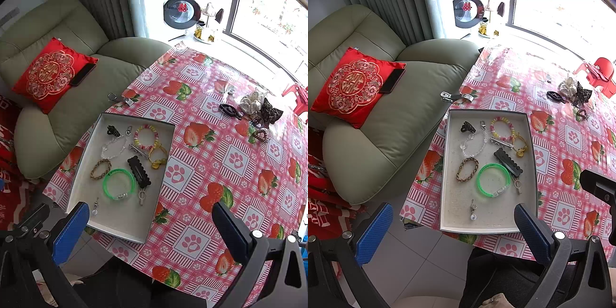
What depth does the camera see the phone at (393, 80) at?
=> That's 59.2 cm.
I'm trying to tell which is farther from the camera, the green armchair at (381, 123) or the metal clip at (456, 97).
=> The more distant is the green armchair.
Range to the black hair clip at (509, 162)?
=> The black hair clip at (509, 162) sits about 33.9 cm away.
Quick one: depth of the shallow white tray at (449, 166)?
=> Close to 34.6 cm.
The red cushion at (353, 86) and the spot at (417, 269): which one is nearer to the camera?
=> The red cushion at (353, 86), by the look of it.
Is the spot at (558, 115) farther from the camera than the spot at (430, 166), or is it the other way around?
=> The spot at (558, 115), by depth.
